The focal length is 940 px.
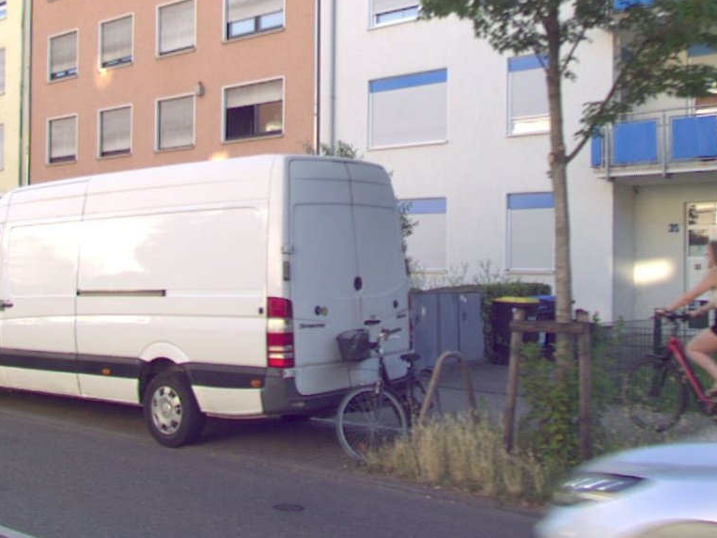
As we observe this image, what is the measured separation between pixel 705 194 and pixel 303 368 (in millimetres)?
13309

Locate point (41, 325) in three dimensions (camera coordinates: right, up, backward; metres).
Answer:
(-3.40, -0.59, -9.87)

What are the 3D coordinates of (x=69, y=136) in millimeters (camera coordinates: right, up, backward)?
(-9658, 4264, -30567)

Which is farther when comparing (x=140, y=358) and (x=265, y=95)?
(x=265, y=95)

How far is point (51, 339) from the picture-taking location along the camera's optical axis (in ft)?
31.9

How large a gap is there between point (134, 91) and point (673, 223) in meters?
16.5

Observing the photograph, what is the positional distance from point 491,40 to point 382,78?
1552 centimetres

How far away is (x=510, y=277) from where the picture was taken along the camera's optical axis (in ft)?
65.9

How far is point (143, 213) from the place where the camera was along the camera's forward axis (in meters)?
8.95

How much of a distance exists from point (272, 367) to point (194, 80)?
20.0 meters

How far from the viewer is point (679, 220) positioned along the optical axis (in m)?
19.1

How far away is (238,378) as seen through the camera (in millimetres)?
8032

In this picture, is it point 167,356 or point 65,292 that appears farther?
point 65,292

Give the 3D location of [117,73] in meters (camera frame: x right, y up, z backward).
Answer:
(-7.53, 5.90, -28.72)

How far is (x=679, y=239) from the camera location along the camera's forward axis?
1911 cm

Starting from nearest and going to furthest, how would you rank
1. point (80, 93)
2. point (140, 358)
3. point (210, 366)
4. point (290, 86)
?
point (210, 366) → point (140, 358) → point (290, 86) → point (80, 93)

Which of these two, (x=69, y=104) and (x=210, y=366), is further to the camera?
(x=69, y=104)

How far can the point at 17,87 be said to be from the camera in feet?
106

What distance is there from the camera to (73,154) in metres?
30.3

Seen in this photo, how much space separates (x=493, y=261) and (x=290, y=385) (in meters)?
13.1

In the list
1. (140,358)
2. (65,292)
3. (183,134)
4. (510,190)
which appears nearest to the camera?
(140,358)

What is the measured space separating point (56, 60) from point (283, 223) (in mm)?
26021

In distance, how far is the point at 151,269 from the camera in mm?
8772
